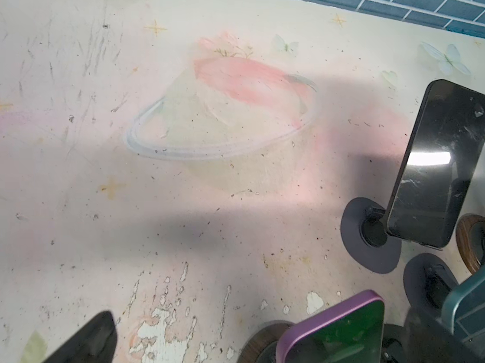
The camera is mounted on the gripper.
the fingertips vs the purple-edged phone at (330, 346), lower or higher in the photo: Higher.
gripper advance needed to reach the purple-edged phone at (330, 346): 3.7 cm.
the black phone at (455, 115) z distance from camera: 27.8 cm.
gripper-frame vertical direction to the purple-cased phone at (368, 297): Down.
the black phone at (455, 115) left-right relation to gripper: Right.
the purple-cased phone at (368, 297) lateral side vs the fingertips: Right.
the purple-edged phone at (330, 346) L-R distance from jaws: Right by 4.2 cm.
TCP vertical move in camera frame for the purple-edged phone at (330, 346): Down.
